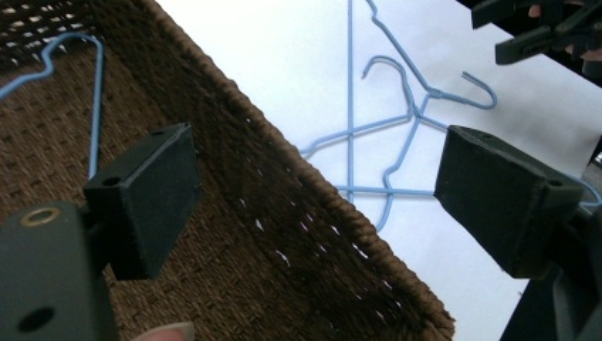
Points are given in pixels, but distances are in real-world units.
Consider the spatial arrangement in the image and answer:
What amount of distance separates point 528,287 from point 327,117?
240mm

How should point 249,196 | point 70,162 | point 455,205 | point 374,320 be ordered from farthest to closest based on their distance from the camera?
point 70,162
point 249,196
point 374,320
point 455,205

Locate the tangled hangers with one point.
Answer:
(419, 112)

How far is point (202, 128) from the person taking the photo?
0.220 m

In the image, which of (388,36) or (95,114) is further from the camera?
(388,36)

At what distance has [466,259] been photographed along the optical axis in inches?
10.57

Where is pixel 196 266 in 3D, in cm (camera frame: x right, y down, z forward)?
(-7.4, 6.8, 21.7)

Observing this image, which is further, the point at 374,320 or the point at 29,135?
the point at 29,135

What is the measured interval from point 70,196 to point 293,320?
186 millimetres

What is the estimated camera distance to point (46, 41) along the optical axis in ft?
0.948

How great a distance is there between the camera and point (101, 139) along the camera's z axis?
25.5 centimetres

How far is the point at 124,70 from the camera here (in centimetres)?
29.8

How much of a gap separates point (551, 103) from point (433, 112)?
0.650 ft

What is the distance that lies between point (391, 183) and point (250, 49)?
221 millimetres

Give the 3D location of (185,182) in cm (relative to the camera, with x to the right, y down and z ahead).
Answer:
(-3.4, 0.4, 9.1)

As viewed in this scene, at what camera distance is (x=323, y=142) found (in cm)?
30.6

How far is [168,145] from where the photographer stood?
82mm

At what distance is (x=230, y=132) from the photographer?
180mm
